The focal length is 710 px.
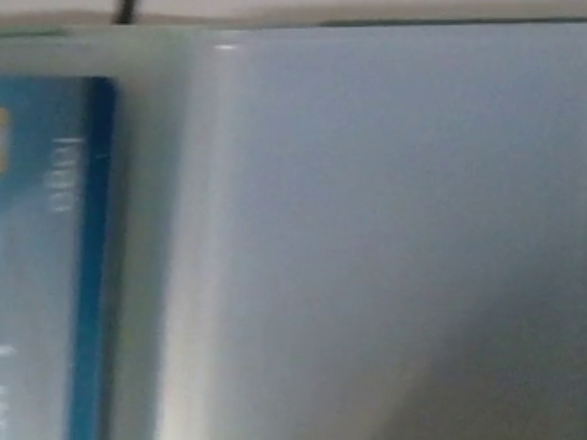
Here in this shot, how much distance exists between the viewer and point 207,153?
0.105 metres

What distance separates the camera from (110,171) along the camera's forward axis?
0.360 ft

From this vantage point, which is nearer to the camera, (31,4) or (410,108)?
(410,108)

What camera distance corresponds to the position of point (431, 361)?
0.303ft

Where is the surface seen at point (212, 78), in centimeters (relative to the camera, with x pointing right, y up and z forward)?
(-1.2, 2.1, 10.8)

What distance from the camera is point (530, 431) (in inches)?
3.52

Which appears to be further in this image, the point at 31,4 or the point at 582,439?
the point at 31,4

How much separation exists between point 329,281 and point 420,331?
1.4cm

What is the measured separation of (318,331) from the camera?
0.318 feet

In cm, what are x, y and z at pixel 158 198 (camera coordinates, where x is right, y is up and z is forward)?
(-2.1, 0.3, 10.7)

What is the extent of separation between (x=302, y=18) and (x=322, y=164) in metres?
0.026

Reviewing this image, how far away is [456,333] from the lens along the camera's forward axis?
92 millimetres

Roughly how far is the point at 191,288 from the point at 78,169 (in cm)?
2.7

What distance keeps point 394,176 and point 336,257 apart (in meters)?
0.013

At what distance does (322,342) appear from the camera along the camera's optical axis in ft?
0.317

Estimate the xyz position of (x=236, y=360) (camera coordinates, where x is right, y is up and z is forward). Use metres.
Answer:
(-0.008, -0.020, 0.102)

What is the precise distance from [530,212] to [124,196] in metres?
0.059

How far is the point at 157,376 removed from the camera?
4.20 inches

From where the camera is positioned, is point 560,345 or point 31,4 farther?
point 31,4

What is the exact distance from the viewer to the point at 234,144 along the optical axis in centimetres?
10.4
